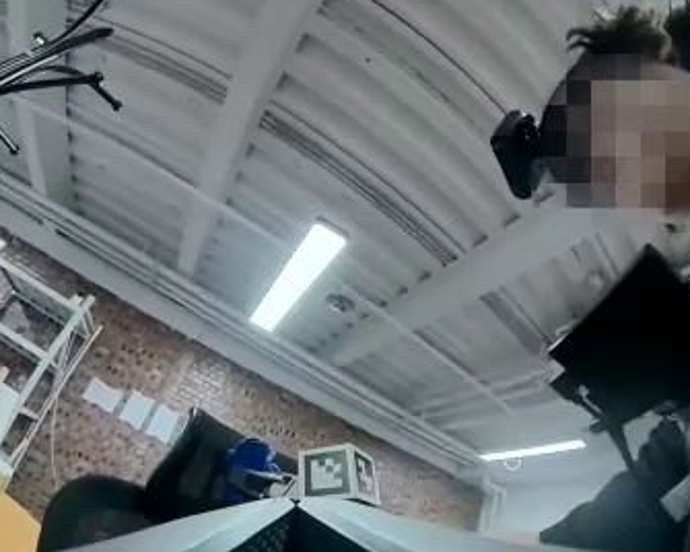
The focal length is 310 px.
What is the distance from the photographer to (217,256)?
8.963ft

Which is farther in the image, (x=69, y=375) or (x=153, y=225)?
(x=153, y=225)

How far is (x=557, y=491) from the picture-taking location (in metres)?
3.101

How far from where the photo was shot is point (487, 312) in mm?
2441

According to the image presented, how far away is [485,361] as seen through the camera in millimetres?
2854

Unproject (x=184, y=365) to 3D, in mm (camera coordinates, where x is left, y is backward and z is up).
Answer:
(1505, -2583, -819)

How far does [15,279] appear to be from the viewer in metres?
1.751

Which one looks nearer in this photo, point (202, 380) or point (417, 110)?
point (417, 110)

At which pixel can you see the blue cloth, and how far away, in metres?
(248, 458), 0.369 metres

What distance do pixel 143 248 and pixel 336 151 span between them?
2.369 m

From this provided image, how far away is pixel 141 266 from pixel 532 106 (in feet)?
10.194

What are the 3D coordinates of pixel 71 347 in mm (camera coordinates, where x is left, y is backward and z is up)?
(2353, -2005, -529)

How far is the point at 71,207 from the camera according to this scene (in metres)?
2.588

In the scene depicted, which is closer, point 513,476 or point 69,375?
point 69,375

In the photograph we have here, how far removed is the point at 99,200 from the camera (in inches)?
100.40

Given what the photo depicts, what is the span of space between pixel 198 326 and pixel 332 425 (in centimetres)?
182.3

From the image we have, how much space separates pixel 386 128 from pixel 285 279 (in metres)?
1.052

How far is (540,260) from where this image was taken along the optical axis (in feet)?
5.747

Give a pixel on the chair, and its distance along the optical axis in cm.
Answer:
[155, 499], 26.3 cm
